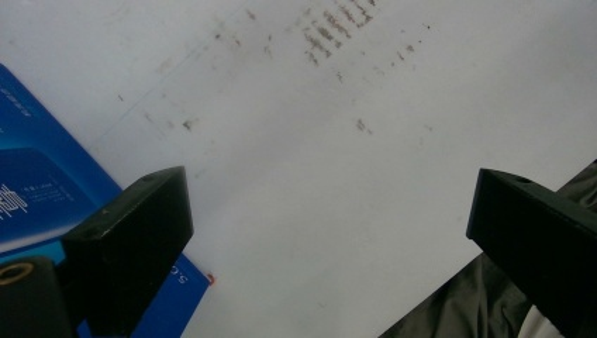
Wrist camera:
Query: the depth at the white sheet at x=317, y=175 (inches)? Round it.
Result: Roughly 10 in from the viewpoint.
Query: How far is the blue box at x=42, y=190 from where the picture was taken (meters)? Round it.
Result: 0.18 m, roughly.
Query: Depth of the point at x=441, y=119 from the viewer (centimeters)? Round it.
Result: It's 26 cm away.
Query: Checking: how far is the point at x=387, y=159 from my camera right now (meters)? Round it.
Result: 0.26 m.
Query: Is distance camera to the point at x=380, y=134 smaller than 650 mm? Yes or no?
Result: Yes
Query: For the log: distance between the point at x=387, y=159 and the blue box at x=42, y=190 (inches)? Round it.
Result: That's roughly 10 in.
